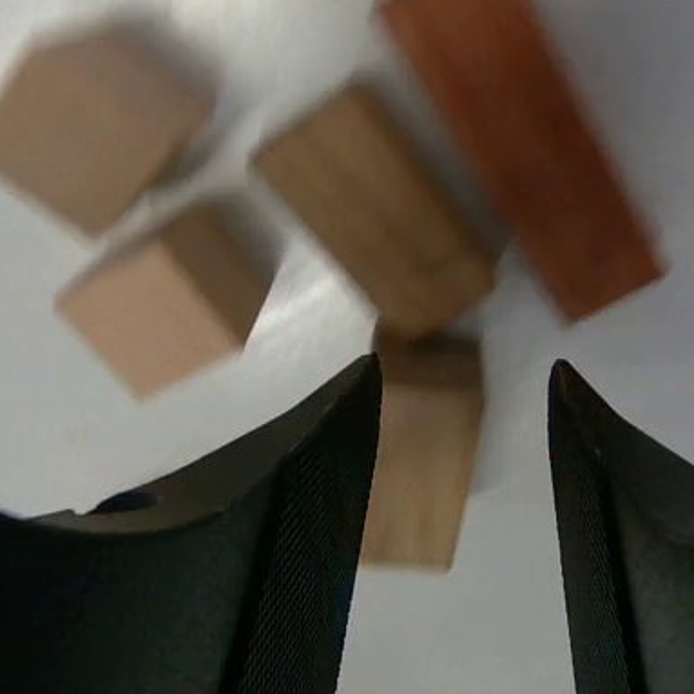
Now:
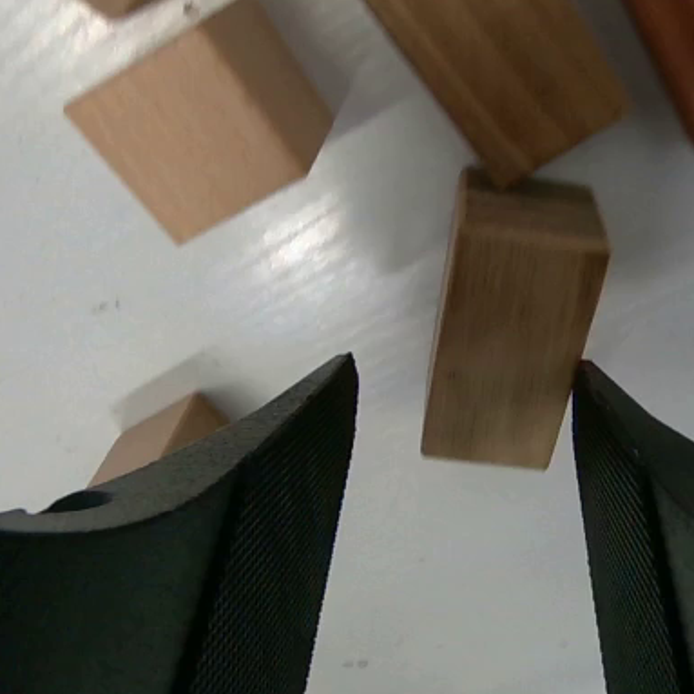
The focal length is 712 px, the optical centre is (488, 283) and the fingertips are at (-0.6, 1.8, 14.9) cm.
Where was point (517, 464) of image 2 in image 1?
[423, 565]
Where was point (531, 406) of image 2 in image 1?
[433, 516]
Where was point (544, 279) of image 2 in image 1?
[437, 417]
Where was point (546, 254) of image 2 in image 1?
[436, 399]
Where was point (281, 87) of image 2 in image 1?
[224, 276]
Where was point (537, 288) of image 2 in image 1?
[430, 426]
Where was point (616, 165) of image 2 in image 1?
[496, 324]
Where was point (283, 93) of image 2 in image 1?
[226, 281]
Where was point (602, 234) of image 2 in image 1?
[480, 383]
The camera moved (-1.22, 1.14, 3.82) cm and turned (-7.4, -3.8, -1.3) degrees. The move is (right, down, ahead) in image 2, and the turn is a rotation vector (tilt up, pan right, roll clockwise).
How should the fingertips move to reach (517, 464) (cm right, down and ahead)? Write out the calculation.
In image 1: (423, 565)
Lens distortion: small
Corrected for the turn = (423, 565) rotated by (7.4, 3.8, 1.3) degrees = (467, 461)
Shift in x = 467 − 517 = -50 px
Pixels from centre = 467 − 488 = -21 px
Depth = (focal length × move right − pixels from centre × move ahead) ÷ shift = (712 × (-1.22) − (-21) × 3.82) ÷ (-50) = (-868.64 − (-80.22)) ÷ (-50) = -788.42 ÷ (-50) = 15.8 cm
Right of the camera = (x − centre x) × depth ÷ focal length = (517 − 488) × 15.8 ÷ 712 = 0.6 cm
Down from the camera = (y − centre y) × depth ÷ focal length = (464 − 283) × 15.8 ÷ 712 = 4.0 cm
From the fingertips = (right, down, depth) − fingertips = (0.6, 4.0, 15.8) − (-0.6, 1.8, 14.9) = (1.2, 2.2, 0.9) cm
Between the fingers? no
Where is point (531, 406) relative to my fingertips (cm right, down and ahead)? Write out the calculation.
In image 1: (433, 516)
Lens distortion: small
Corrected for the turn = (433, 516) rotated by (7.4, 3.8, 1.3) degrees = (477, 417)
Shift in x = 477 − 531 = -54 px
Pixels from centre = 477 − 488 = -11 px
Depth = (focal length × move right − pixels from centre × move ahead) ÷ shift = (712 × (-1.22) − (-11) × 3.82) ÷ (-54) = (-868.64 − (-42.02)) ÷ (-54) = -826.62 ÷ (-54) = 15.3 cm
Right of the camera = (x − centre x) × depth ÷ focal length = (531 − 488) × 15.3 ÷ 712 = 0.9 cm
Down from the camera = (y − centre y) × depth ÷ focal length = (406 − 283) × 15.3 ÷ 712 = 2.6 cm
From the fingertips = (right, down, depth) − fingertips = (0.9, 2.6, 15.3) − (-0.6, 1.8, 14.9) = (1.5, 0.8, 0.4) cm
Between the fingers? yes
